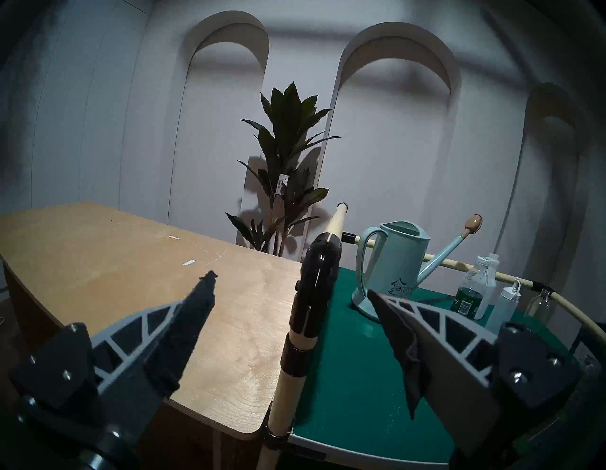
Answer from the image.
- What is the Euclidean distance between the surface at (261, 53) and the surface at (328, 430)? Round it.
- 2.1 meters
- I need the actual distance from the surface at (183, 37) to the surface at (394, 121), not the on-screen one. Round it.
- 1.8 meters
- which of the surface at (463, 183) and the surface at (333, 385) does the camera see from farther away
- the surface at (463, 183)
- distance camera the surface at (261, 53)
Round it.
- 1.6 meters
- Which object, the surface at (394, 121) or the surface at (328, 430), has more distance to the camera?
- the surface at (394, 121)
